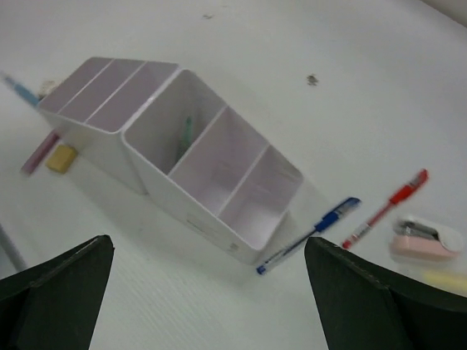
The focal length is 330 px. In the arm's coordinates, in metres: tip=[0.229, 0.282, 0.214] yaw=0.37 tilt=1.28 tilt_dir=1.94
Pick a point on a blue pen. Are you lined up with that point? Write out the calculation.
Blue pen: at (346, 206)
Where the gripper would land if it went straight down: (210, 301)
Gap right in the image ≈ 0.160 m
Gap up in the image ≈ 0.104 m
Image right, in the arm's axes = (cos(yaw), sin(yaw)) = (cos(0.37), sin(0.37)) = (0.932, 0.362)
Image up, in the arm's axes = (-sin(yaw), cos(yaw)) = (-0.362, 0.932)
Move = gap right * image right + gap up * image up = 0.160 * (0.932, 0.362) + 0.104 * (-0.362, 0.932) = (0.111, 0.155) m
New position = tip + move = (0.229, 0.282) + (0.111, 0.155) = (0.340, 0.437) m
Distance to move = sqrt(0.111^2 + 0.155^2) = 0.191 m
Lined up (within 0.02 m)? 0.191 >= 0.02, so no
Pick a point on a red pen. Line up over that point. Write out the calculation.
Red pen: at (415, 184)
Where the gripper would land if it went straight down: (210, 301)
Gap right in the image ≈ 0.247 m
Gap up in the image ≈ 0.133 m
Image right, in the arm's axes = (cos(yaw), sin(yaw)) = (cos(0.37), sin(0.37)) = (0.932, 0.362)
Image up, in the arm's axes = (-sin(yaw), cos(yaw)) = (-0.362, 0.932)
Move = gap right * image right + gap up * image up = 0.247 * (0.932, 0.362) + 0.133 * (-0.362, 0.932) = (0.182, 0.213) m
New position = tip + move = (0.229, 0.282) + (0.182, 0.213) = (0.411, 0.495) m
Distance to move = sqrt(0.182^2 + 0.213^2) = 0.280 m
Lined up before the move (within 0.02 m)? 0.280 >= 0.02, so no
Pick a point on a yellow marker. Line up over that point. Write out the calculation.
Yellow marker: at (61, 160)
Where the gripper would land if it went straight down: (210, 301)
Gap right in the image ≈ -0.182 m
Gap up in the image ≈ 0.163 m
Image right, in the arm's axes = (cos(yaw), sin(yaw)) = (cos(0.37), sin(0.37)) = (0.932, 0.362)
Image up, in the arm's axes = (-sin(yaw), cos(yaw)) = (-0.362, 0.932)
Move = gap right * image right + gap up * image up = -0.182 * (0.932, 0.362) + 0.163 * (-0.362, 0.932) = (-0.229, 0.086) m
New position = tip + move = (0.229, 0.282) + (-0.229, 0.086) = (0.000, 0.368) m
Distance to move = sqrt((-0.229)^2 + 0.086^2) = 0.245 m
Lined up before the move (within 0.02 m)? 0.245 >= 0.02, so no
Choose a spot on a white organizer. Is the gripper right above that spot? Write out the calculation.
White organizer: at (121, 110)
Where the gripper would land if it went straight down: (210, 301)
Gap right in the image ≈ -0.085 m
Gap up in the image ≈ 0.167 m
Image right, in the arm's axes = (cos(yaw), sin(yaw)) = (cos(0.37), sin(0.37)) = (0.932, 0.362)
Image up, in the arm's axes = (-sin(yaw), cos(yaw)) = (-0.362, 0.932)
Move = gap right * image right + gap up * image up = -0.085 * (0.932, 0.362) + 0.167 * (-0.362, 0.932) = (-0.140, 0.125) m
New position = tip + move = (0.229, 0.282) + (-0.140, 0.125) = (0.089, 0.407) m
Distance to move = sqrt((-0.140)^2 + 0.125^2) = 0.188 m
Lined up (within 0.02 m)? 0.188 >= 0.02, so no
